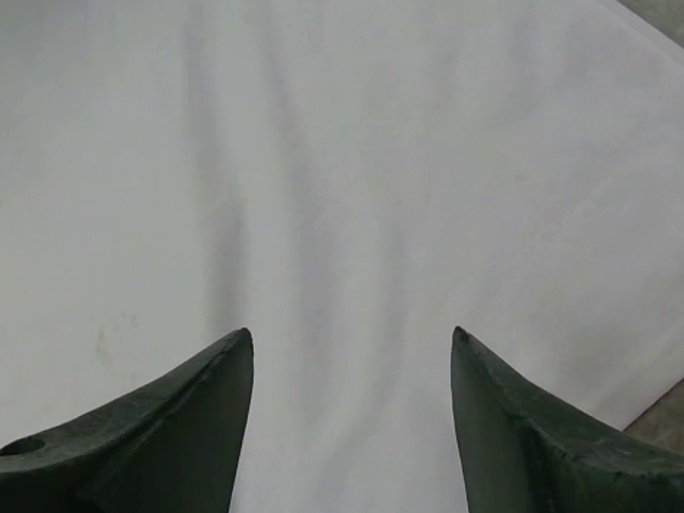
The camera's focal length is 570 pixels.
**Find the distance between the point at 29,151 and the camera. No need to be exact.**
Approximately 373 millimeters

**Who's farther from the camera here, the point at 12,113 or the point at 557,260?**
The point at 12,113

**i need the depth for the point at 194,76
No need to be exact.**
Approximately 334 millimeters

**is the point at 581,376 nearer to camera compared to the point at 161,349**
Yes

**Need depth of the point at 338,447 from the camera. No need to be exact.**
Approximately 300 millimeters

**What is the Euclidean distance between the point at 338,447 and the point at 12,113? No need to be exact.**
Approximately 297 millimeters

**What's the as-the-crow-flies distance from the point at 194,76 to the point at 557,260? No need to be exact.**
Approximately 224 millimeters

